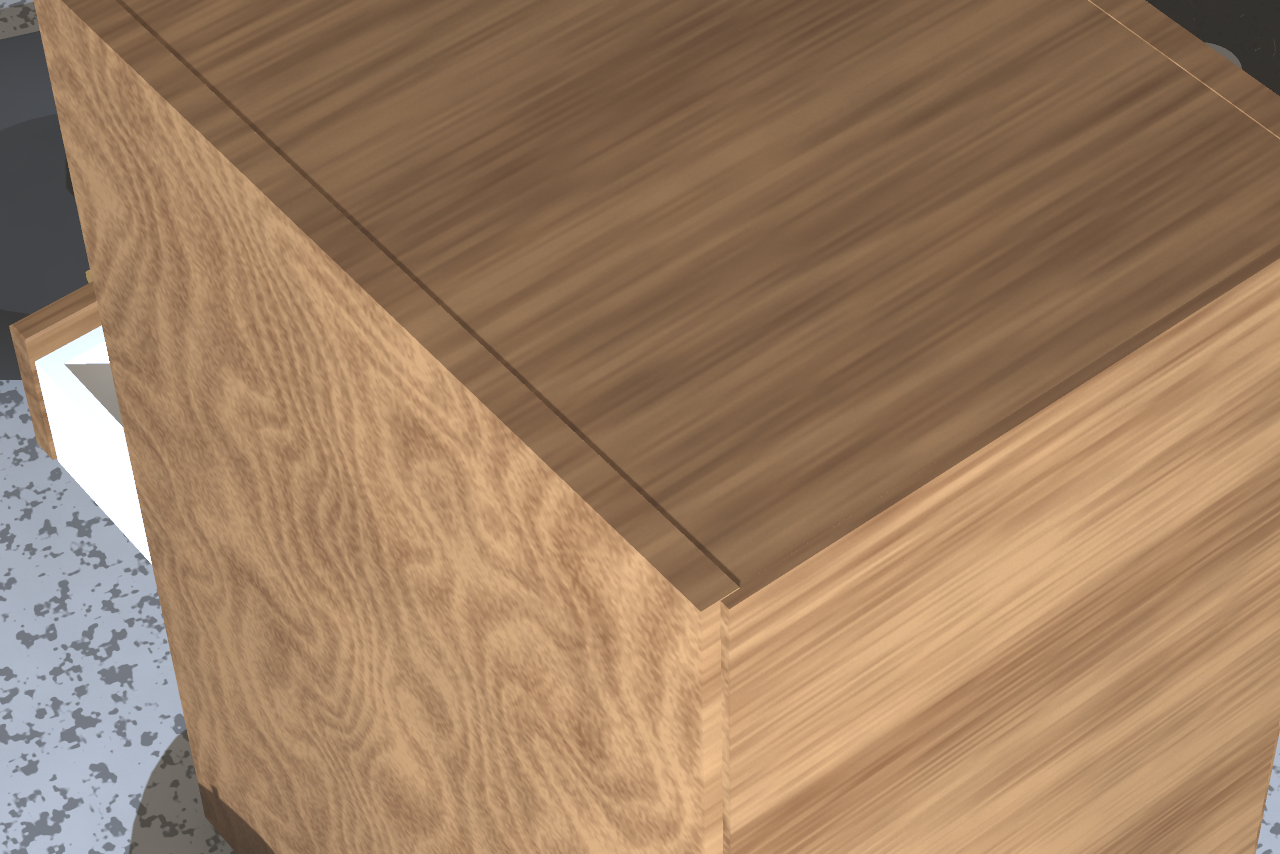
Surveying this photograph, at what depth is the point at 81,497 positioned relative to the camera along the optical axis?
1.416m

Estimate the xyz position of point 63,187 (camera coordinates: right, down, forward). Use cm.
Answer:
(-26.9, -11.2, 154.1)

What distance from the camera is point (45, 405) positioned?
127.6cm

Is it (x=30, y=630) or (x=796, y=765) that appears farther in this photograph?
(x=30, y=630)

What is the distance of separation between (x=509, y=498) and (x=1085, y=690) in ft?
0.655

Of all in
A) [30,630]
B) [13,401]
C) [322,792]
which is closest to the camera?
[322,792]

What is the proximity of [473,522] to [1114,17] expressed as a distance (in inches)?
9.38

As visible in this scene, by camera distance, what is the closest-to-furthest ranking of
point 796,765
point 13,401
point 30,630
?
point 796,765 → point 30,630 → point 13,401

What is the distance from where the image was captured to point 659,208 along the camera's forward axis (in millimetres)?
906

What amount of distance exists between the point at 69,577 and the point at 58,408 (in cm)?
14.3

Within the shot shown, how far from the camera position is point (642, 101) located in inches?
36.84

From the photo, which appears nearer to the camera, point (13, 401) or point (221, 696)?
point (221, 696)

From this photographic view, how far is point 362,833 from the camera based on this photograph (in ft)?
3.731

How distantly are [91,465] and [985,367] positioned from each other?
50.3 centimetres

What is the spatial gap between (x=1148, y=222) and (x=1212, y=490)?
0.092 meters

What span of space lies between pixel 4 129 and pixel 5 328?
0.138 meters

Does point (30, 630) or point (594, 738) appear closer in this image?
point (594, 738)

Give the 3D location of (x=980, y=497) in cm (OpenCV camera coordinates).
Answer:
(8.9, 1.8, 85.9)

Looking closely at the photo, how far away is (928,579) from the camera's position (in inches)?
34.15

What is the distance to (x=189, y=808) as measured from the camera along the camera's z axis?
1.305 m

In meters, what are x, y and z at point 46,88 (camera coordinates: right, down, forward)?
(-0.284, -0.162, 1.581)

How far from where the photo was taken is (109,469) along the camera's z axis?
49.12 inches

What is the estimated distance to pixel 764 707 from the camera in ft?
2.793
